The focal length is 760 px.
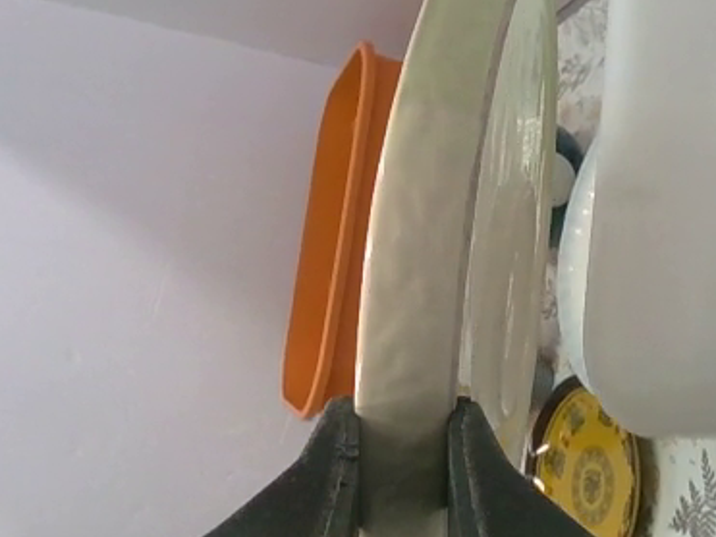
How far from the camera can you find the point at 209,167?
982 millimetres

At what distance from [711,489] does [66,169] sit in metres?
0.81

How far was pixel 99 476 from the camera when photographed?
94.0cm

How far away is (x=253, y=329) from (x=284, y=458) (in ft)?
0.57

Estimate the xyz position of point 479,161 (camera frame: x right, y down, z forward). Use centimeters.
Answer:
(2.0, -1.8, 12.5)

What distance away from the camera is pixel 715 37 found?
0.33m

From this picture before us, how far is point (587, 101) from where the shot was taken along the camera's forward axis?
2.061 feet

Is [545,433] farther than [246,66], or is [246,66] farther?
[246,66]

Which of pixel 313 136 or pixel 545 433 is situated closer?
pixel 545 433

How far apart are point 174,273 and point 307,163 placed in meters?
0.22

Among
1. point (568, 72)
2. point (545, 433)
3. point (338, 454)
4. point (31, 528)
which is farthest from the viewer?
point (31, 528)

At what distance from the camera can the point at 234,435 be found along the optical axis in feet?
3.19

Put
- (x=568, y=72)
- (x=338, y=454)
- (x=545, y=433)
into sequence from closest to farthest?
(x=338, y=454) → (x=545, y=433) → (x=568, y=72)

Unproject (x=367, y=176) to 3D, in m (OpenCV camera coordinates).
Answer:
(0.010, -0.083, 0.699)

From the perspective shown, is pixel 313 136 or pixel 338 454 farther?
pixel 313 136

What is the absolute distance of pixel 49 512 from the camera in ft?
3.04

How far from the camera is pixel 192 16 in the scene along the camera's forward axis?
93.6 centimetres

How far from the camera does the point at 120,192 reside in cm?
95.9

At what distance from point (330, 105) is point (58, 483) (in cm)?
56.4

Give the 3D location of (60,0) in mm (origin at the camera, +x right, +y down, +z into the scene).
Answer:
(-351, -316, 947)

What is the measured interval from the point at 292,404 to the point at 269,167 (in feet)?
1.06

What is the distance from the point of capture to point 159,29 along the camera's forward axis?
97.6 cm

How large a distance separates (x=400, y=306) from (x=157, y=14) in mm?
911
